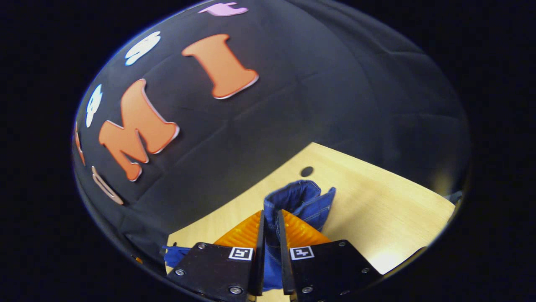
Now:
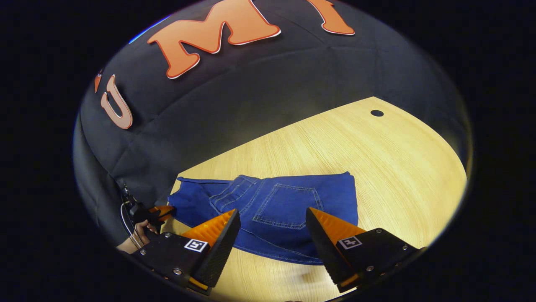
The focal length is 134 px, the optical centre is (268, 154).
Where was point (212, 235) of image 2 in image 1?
on the gripper
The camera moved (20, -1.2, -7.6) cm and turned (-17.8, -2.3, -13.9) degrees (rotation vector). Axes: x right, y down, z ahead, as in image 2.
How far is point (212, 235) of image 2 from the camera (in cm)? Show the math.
Same point in image 1: it moves with the camera, so can't triangulate
Depth by eye ≈ 8.7 cm
